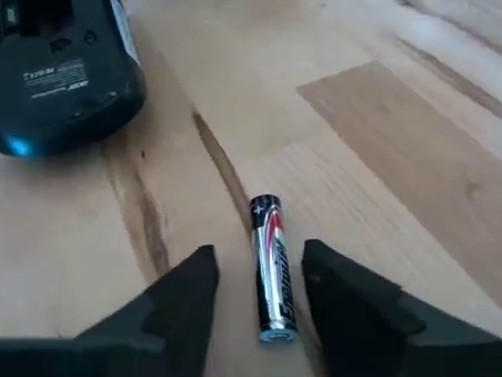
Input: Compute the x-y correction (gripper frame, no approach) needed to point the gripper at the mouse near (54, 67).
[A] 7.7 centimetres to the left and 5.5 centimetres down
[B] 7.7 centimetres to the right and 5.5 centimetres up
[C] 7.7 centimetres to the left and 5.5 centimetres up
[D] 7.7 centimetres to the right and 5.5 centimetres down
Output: C
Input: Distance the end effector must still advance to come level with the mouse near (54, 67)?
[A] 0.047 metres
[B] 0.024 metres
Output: A
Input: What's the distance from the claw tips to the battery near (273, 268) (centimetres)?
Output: 1.2 centimetres
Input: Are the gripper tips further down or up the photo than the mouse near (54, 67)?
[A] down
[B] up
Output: A
